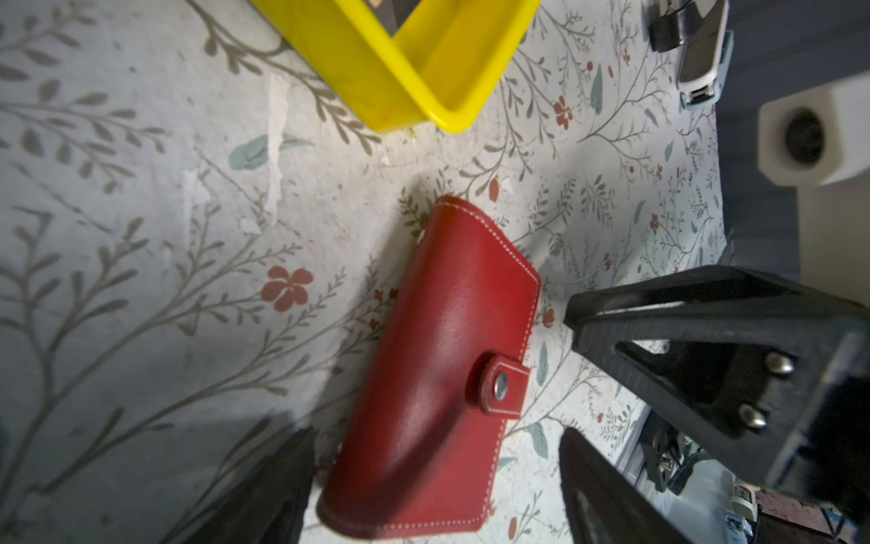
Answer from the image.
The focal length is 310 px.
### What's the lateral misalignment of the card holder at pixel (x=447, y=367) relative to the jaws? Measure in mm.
Right by 4 mm

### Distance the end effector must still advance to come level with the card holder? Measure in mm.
15 mm

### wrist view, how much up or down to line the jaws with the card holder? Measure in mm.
Up by 15 mm

